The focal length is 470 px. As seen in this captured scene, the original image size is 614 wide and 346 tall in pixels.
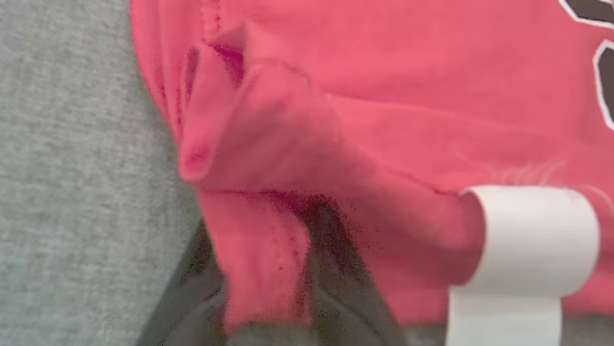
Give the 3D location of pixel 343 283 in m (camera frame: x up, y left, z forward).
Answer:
(-0.020, -0.006, 0.083)

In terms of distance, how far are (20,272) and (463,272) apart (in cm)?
8.5

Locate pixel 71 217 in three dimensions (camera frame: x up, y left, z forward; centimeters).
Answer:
(-0.9, 4.5, 8.6)

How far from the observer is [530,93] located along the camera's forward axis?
0.145 meters

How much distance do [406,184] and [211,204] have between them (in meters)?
0.038

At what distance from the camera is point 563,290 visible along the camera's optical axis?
0.105 m

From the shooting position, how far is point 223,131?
0.077 meters

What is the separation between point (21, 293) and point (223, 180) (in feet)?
0.133

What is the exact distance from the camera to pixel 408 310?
0.332 ft

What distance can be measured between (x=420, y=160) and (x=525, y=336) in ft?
0.147

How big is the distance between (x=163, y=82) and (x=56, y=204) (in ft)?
0.111

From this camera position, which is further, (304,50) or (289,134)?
(304,50)

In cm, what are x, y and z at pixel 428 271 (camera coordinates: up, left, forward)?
(-2.1, -2.5, 10.2)

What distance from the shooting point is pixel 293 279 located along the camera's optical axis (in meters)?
0.088

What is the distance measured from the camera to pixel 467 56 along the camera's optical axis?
142mm

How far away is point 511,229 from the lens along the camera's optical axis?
96 millimetres

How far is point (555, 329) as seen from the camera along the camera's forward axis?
10.8cm

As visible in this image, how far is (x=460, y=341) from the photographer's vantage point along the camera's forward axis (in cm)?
10.3

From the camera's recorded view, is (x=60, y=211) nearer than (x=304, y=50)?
Yes

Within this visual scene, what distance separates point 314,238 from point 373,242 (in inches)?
0.55

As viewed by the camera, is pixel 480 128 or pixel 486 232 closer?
pixel 486 232
